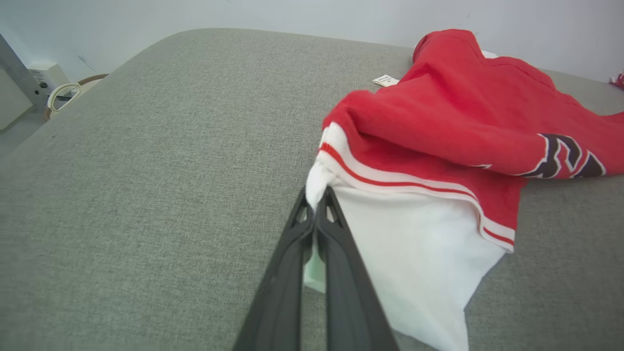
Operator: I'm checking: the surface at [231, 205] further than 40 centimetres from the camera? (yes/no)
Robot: no
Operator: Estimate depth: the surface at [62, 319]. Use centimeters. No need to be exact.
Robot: Approximately 12 centimetres.
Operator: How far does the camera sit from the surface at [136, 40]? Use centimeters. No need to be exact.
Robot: About 57 centimetres from the camera.
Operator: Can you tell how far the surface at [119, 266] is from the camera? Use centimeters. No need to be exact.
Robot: Close to 14 centimetres.
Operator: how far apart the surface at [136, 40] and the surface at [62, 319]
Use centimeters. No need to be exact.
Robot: 66 centimetres
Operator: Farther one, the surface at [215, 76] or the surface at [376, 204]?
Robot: It would be the surface at [215, 76].
